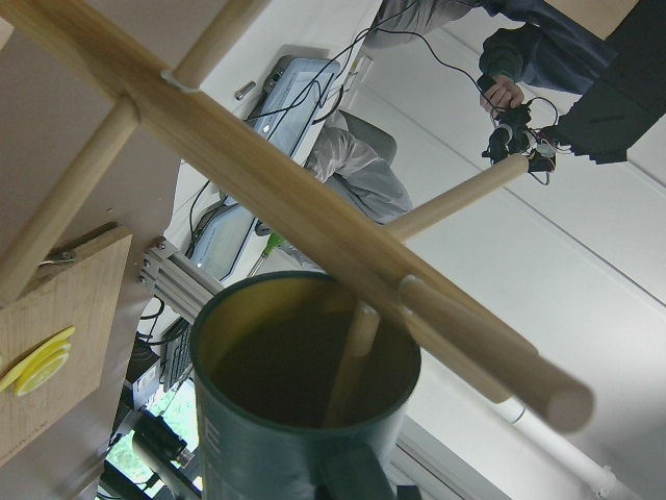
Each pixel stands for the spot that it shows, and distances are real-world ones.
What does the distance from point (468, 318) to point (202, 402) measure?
0.273 feet

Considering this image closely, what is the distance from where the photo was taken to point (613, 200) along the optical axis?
7.171 ft

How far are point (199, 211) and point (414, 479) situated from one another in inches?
23.70

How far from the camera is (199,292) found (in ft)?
1.817

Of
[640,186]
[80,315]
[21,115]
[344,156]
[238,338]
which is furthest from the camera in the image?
[640,186]

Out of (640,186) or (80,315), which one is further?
(640,186)

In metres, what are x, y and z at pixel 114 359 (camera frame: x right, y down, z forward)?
(-0.322, 0.158, 0.713)

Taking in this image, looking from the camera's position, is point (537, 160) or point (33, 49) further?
point (537, 160)

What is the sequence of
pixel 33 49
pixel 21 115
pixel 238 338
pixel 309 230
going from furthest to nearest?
pixel 21 115, pixel 33 49, pixel 238 338, pixel 309 230

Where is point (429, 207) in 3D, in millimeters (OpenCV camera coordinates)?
(37, -17, 187)

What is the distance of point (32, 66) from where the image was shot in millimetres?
278

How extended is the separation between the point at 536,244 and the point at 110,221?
2.305m

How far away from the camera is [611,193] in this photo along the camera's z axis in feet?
7.128

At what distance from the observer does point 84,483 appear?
42.72 inches

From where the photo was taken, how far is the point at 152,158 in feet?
1.486

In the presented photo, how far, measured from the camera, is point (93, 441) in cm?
91.9

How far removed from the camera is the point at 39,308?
1.383ft

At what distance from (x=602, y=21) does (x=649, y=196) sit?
5.437 feet

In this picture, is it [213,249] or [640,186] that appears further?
[640,186]

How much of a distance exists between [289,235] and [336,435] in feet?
0.223

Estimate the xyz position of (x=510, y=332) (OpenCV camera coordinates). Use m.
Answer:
(0.053, 0.024, 0.145)

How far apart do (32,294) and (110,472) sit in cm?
100.5

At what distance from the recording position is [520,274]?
8.264 ft
